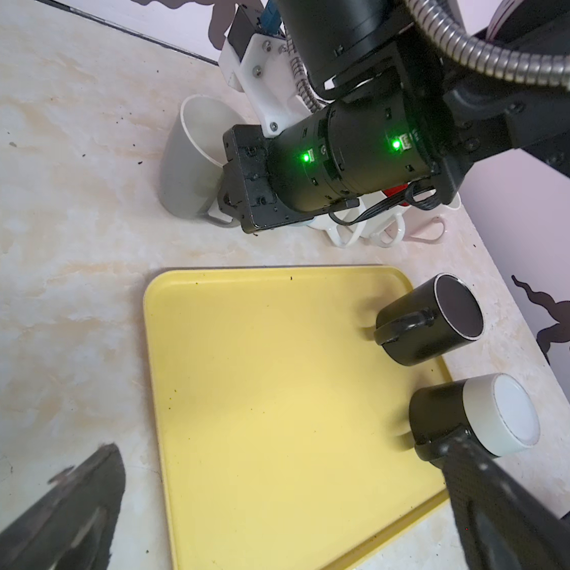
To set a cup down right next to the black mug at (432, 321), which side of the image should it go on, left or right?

right

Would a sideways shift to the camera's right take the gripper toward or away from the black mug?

toward

